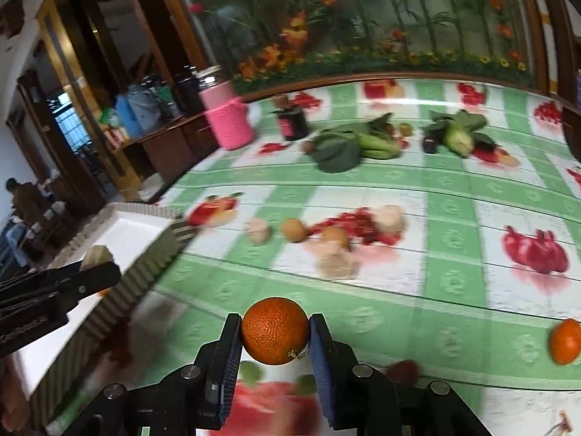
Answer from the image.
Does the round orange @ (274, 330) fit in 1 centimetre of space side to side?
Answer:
no
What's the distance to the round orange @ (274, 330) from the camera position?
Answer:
105 millimetres
